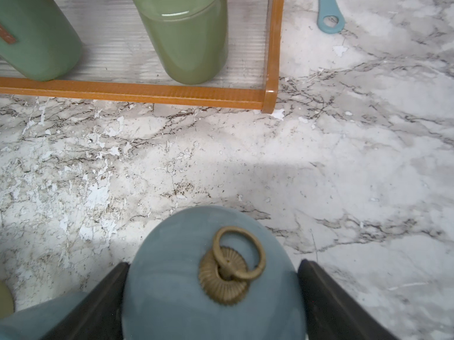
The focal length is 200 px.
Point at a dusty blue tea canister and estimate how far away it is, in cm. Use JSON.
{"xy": [212, 285], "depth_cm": 7.0}
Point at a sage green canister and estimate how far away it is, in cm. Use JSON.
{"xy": [183, 15], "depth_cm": 14.1}
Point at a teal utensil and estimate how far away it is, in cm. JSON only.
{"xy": [328, 3], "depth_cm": 24.8}
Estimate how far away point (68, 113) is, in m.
0.241
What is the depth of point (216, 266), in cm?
7.4
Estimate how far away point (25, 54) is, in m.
0.199
